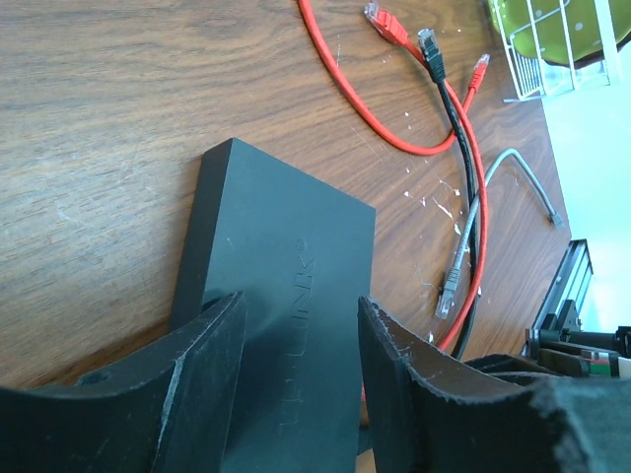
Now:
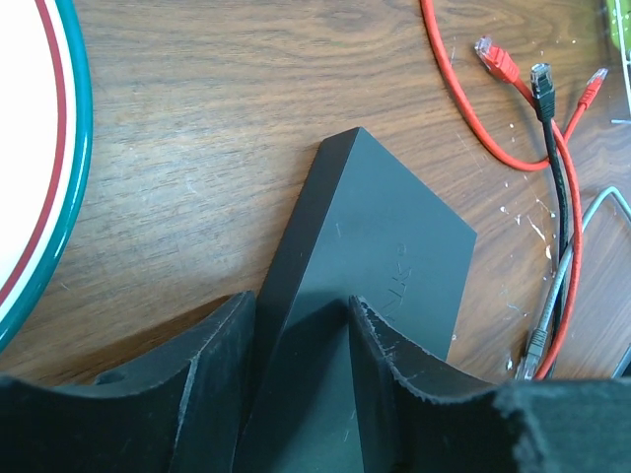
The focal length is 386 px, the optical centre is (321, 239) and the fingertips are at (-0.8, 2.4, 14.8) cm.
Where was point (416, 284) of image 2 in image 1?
[322, 273]
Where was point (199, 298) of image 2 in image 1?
[88, 325]
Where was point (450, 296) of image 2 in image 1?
[358, 276]
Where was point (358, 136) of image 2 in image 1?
[233, 147]
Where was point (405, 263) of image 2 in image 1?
[308, 256]
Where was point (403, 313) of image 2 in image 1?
[315, 304]
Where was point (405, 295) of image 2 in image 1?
[313, 286]
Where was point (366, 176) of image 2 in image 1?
[250, 182]
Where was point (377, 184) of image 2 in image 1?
[263, 188]
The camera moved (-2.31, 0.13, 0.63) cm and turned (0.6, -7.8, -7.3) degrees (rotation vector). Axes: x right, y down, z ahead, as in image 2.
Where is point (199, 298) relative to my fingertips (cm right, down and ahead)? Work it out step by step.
Same point in image 1: (88, 325)
Lens distortion: small
Without the rotation = (88, 325) rotated by (-0.6, 7.8, 7.3) degrees = (146, 298)
Parallax in x = 146 − 199 = -53 px
Pixels from centre = 146 − 321 = -175 px
Depth = (focal length × move right − pixels from centre × move ahead) ÷ parallax = (386 × (-2.31) − (-175) × 0.63) ÷ (-53) = (-891.66 − (-110.25)) ÷ (-53) = -781.41 ÷ (-53) = 14.7 cm
Right of the camera = (x − centre x) × depth ÷ focal length = (199 − 321) × 14.7 ÷ 386 = -4.6 cm
Down from the camera = (y − centre y) × depth ÷ focal length = (298 − 239) × 14.7 ÷ 386 = 2.2 cm
From the fingertips = (right, down, depth) − fingertips = (-4.6, 2.2, 14.7) − (-0.8, 2.4, 14.8) = (-3.8, -0.2, -0.1) cm
Between the fingers? maybe
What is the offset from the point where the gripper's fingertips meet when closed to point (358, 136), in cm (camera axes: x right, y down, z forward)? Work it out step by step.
Same point in image 1: (233, 147)
Lens distortion: small
Without the rotation = (233, 147) rotated by (-0.6, 7.8, 7.3) degrees = (299, 146)
Parallax in x = 299 − 358 = -59 px
Pixels from centre = 299 − 321 = -22 px
Depth = (focal length × move right − pixels from centre × move ahead) ÷ parallax = (386 × (-2.31) − (-22) × 0.63) ÷ (-59) = (-891.66 − (-13.86)) ÷ (-59) = -877.8 ÷ (-59) = 14.9 cm
Right of the camera = (x − centre x) × depth ÷ focal length = (358 − 321) × 14.9 ÷ 386 = 1.4 cm
Down from the camera = (y − centre y) × depth ÷ focal length = (136 − 239) × 14.9 ÷ 386 = -4.0 cm
From the fingertips = (right, down, depth) − fingertips = (1.4, -4.0, 14.9) − (-0.8, 2.4, 14.8) = (2.2, -6.4, 0.1) cm
Between the fingers? no
